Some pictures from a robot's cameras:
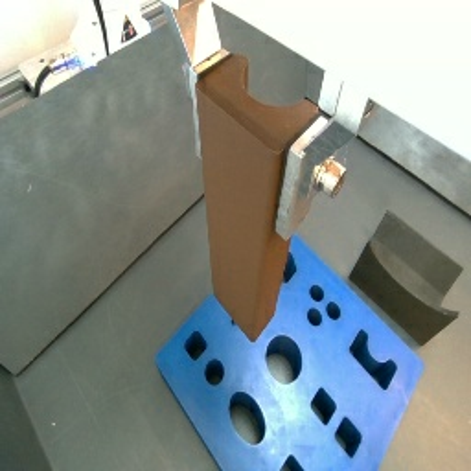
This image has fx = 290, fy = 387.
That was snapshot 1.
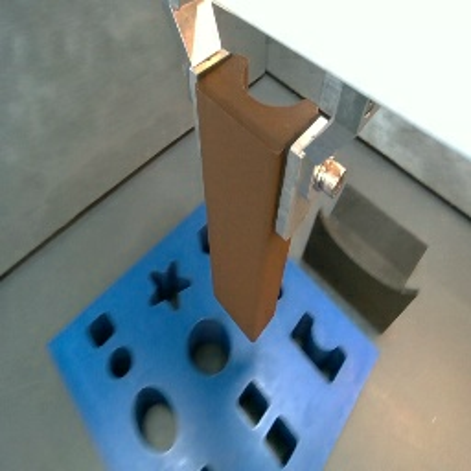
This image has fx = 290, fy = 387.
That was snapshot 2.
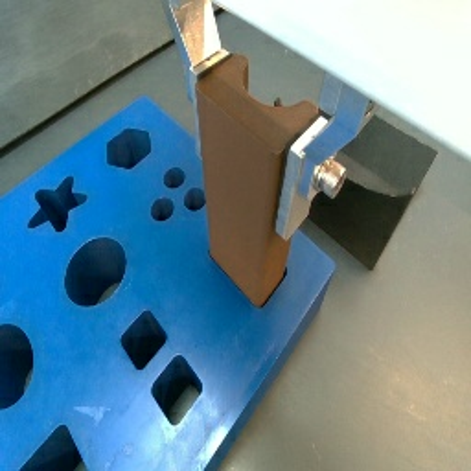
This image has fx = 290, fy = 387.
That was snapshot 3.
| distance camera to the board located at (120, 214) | 0.220 m |
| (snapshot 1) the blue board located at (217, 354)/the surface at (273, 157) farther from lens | the blue board located at (217, 354) |
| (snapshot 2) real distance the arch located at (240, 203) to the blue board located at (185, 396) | 0.163 m |
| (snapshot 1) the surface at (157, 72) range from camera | 0.435 m |
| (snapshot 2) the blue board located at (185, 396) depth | 0.250 m |
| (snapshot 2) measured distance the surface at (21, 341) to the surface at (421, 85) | 0.385 m |
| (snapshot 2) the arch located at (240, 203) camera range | 0.145 m |
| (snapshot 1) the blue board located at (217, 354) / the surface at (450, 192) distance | 0.474 m |
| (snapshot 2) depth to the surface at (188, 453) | 0.231 m |
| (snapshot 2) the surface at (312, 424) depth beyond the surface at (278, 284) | 0.047 m |
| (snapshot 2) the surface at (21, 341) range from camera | 0.312 m |
